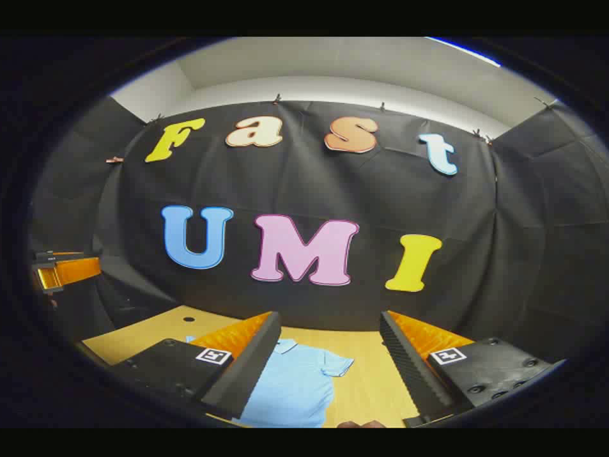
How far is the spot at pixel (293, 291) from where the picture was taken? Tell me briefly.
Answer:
About 73.8 centimetres.
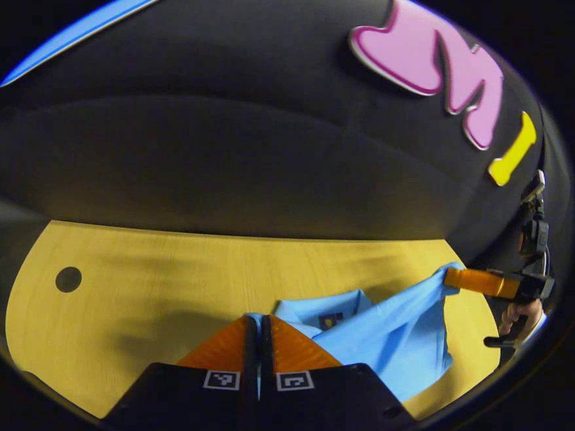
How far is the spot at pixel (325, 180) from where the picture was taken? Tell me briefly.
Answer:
About 23.8 centimetres.
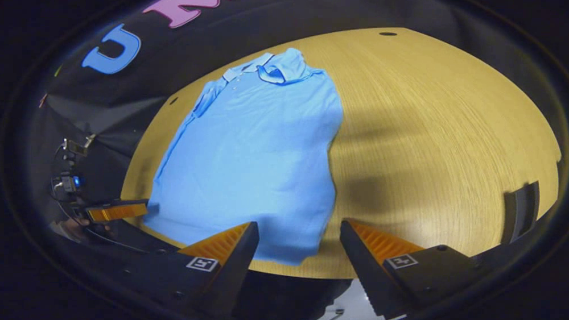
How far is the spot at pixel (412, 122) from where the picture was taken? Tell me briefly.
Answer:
About 18.4 centimetres.
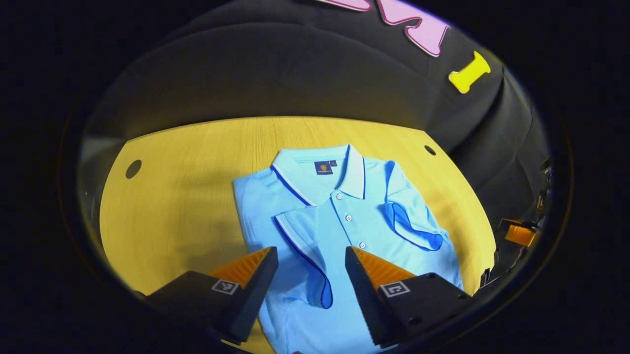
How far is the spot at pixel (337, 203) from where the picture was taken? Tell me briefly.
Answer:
About 22.8 centimetres.
